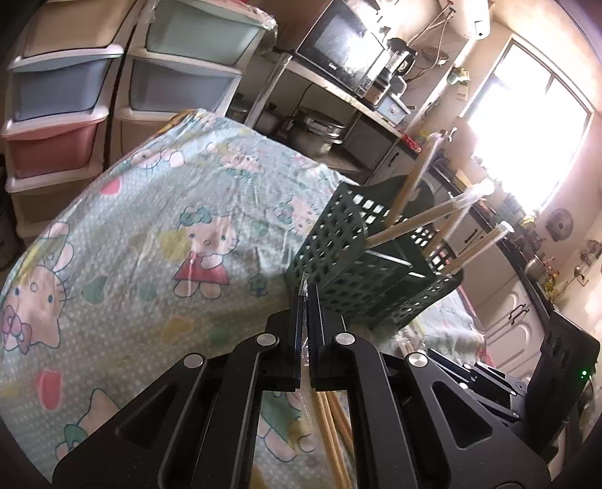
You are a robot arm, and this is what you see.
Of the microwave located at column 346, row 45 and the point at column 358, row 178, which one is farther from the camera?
That's the point at column 358, row 178.
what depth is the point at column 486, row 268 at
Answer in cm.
The depth is 115.8cm.
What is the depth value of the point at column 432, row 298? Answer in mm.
The camera is 240mm from the point at column 432, row 298.
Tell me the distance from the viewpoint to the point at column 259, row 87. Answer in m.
The point at column 259, row 87 sits about 0.882m away.
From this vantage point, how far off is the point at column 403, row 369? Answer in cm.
The camera is 6.2cm from the point at column 403, row 369.
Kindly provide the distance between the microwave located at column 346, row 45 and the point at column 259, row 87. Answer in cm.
Best guess: 46.4cm.
